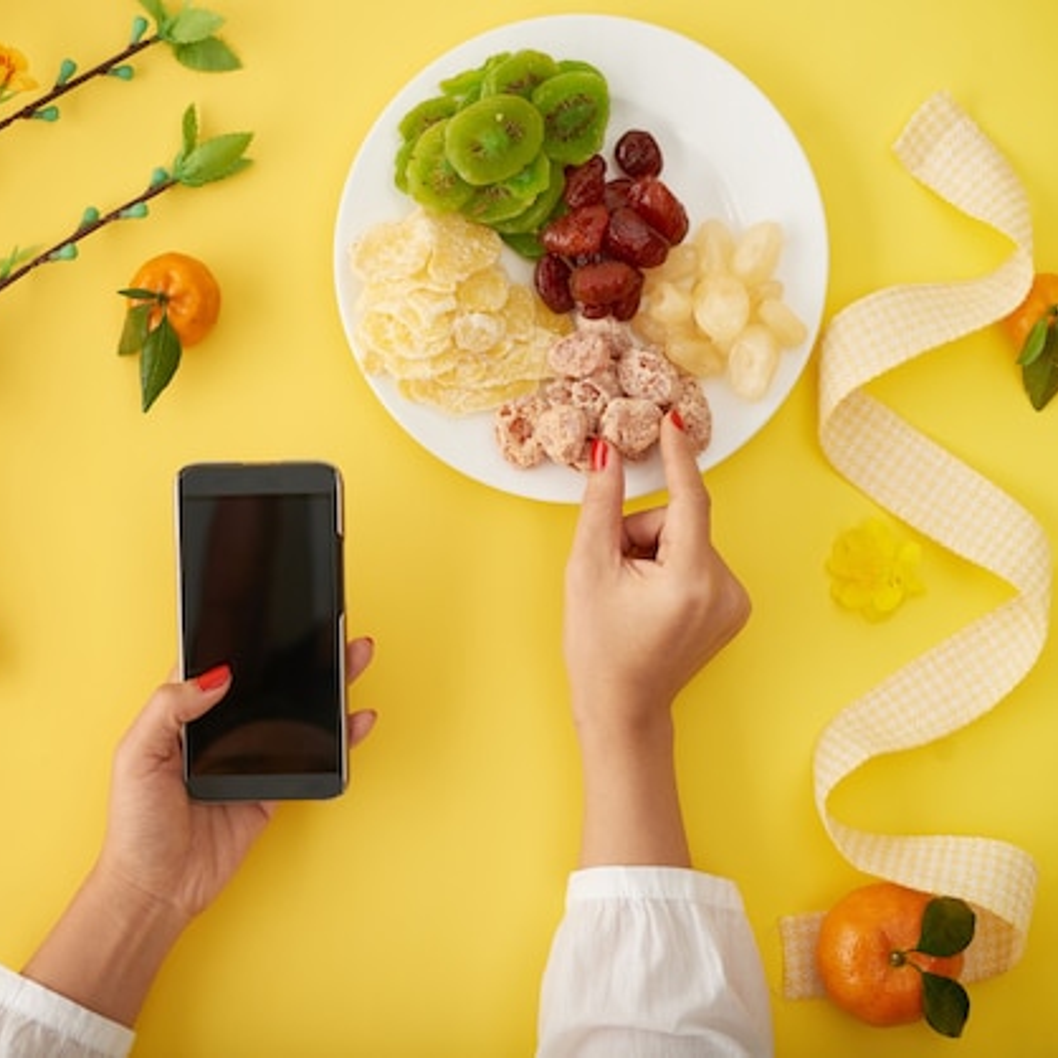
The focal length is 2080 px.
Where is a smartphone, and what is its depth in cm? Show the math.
Location: (264, 628)
Edge pixels: (256, 464), (272, 798)
Size in the image = sqrt((272 - 256)^2 + (798 - 464)^2) = 334 px
Physical size: about 14.6 cm
Distance = focal length * physical size / size in the image = 2080 * 14.6 / 334 = 90.9 cm
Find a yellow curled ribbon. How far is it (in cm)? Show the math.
Location: (955, 527)
Edge pixels: (947, 94), (963, 975)
Size in the image = sqrt((963 - 947)^2 + (975 - 94)^2) = 881 px
Physical size: about 40.8 cm
Distance = focal length * physical size / size in the image = 2080 * 40.8 / 881 = 96.3 cm
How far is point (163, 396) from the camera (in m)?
0.978
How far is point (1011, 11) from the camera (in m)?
0.983
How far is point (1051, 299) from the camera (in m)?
0.973
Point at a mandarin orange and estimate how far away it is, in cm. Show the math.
Location: (879, 955)
Edge pixels: (869, 887), (889, 1023)
Size in the image = sqrt((889 - 869)^2 + (1023 - 887)^2) = 137 px
Physical size: about 6.3 cm
Distance = focal length * physical size / size in the image = 2080 * 6.3 / 137 = 95.6 cm
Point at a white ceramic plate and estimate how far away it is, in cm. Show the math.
Location: (699, 173)
Edge pixels: (375, 391), (770, 107)
Size in the image = sqrt((770 - 375)^2 + (391 - 107)^2) = 486 px
Physical size: about 22.2 cm
Distance = focal length * physical size / size in the image = 2080 * 22.2 / 486 = 95.0 cm
